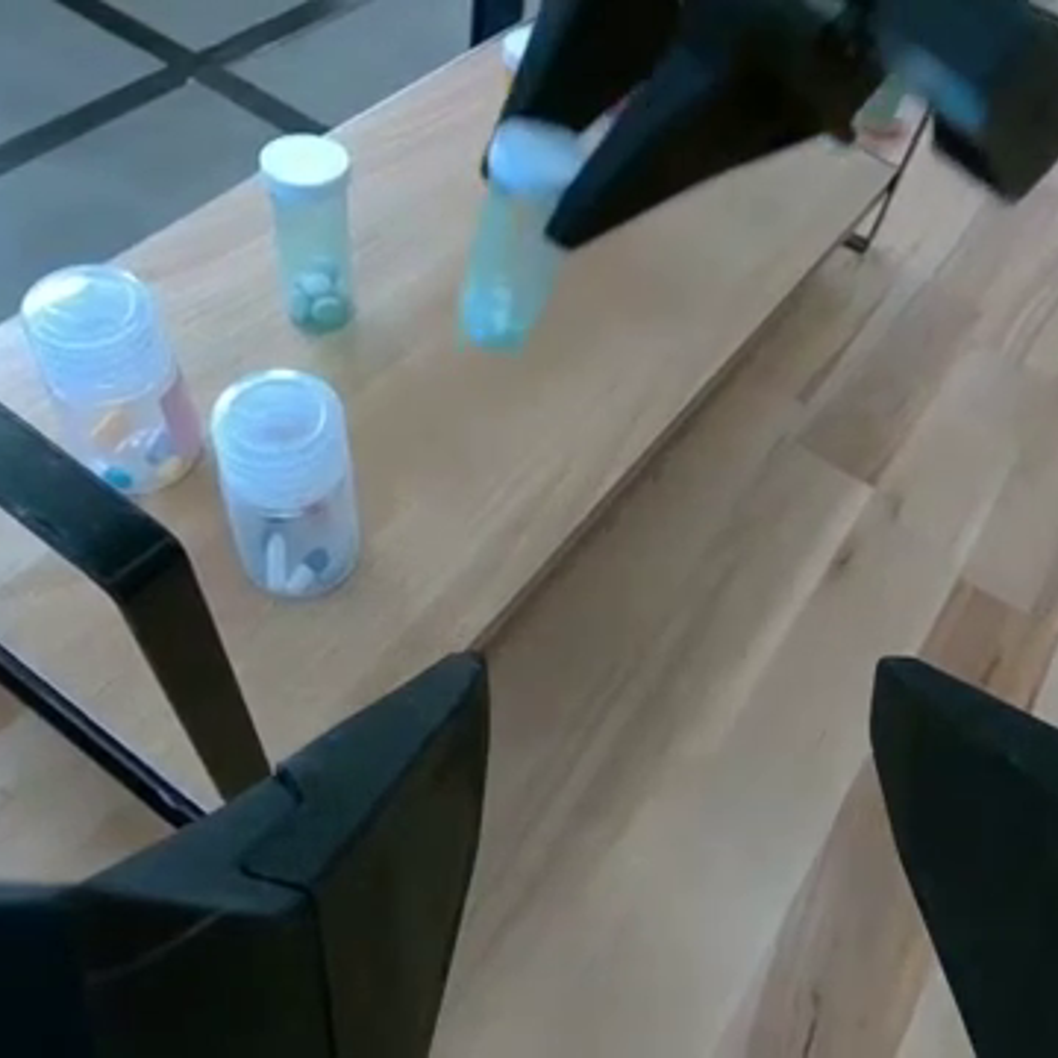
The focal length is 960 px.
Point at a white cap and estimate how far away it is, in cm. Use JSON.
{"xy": [301, 160], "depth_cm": 28.4}
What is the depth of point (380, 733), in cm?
8.2
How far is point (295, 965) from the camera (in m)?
0.05
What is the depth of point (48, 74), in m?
1.87
